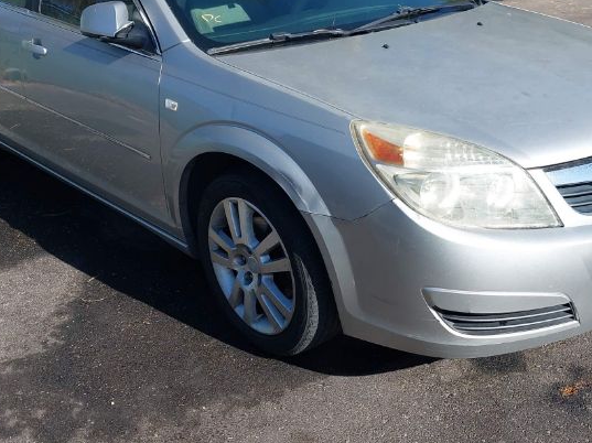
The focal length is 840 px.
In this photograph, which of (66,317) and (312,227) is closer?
(312,227)

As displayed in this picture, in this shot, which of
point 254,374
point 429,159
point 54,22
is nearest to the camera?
point 429,159

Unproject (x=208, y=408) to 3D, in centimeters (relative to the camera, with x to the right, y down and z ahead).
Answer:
(-32, 69, 311)

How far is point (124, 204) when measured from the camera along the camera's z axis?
4006mm

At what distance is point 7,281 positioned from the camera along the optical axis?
13.7 feet

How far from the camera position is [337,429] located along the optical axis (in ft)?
9.73

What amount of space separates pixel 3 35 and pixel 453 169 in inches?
118

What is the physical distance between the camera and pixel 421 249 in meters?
2.67

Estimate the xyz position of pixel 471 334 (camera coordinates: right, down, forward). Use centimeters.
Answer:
(58, 38, 281)

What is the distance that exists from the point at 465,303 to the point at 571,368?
2.52 feet

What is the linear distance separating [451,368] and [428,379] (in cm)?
12

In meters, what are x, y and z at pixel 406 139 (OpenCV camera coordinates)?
(0.36, -0.27, 2.75)

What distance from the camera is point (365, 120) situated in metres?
2.81

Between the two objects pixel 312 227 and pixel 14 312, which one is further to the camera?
pixel 14 312

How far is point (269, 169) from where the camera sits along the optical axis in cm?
298

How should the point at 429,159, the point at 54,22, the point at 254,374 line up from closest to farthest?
the point at 429,159 < the point at 254,374 < the point at 54,22

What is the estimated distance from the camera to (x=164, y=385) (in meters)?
3.26

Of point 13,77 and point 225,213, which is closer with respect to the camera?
point 225,213

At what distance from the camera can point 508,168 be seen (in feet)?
8.84

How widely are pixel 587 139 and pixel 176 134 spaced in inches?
62.3

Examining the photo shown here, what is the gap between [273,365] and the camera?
3347 mm

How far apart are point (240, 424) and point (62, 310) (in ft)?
4.17

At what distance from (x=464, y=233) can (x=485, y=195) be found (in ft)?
0.48
